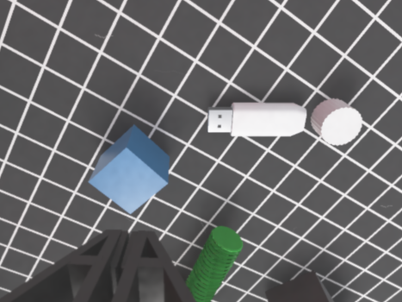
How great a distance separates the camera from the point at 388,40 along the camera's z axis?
14.7cm

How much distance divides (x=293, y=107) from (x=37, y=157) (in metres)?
0.14

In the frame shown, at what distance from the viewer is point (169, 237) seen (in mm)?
195

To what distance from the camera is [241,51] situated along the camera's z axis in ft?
0.47

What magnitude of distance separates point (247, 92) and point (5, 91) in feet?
0.39

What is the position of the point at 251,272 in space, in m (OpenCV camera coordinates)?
(0.035, 0.084, 0.214)

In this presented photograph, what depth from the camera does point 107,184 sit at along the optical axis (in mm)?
144

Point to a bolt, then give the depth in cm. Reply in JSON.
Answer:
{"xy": [214, 263], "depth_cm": 17.5}

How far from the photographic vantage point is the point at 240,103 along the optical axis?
152 mm

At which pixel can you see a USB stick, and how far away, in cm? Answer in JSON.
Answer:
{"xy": [257, 119], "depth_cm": 15.2}

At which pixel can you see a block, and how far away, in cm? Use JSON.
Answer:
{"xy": [130, 170], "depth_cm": 14.1}

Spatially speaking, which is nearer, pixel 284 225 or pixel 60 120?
pixel 60 120

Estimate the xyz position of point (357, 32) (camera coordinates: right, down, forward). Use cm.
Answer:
(7.3, -5.5, 14.4)

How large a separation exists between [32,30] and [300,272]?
216 millimetres

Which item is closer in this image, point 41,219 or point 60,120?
point 60,120

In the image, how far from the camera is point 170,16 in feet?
0.45

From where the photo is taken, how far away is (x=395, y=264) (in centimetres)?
21.9

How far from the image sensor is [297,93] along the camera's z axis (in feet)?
0.51

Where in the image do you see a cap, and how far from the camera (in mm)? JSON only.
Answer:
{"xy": [335, 122], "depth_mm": 150}
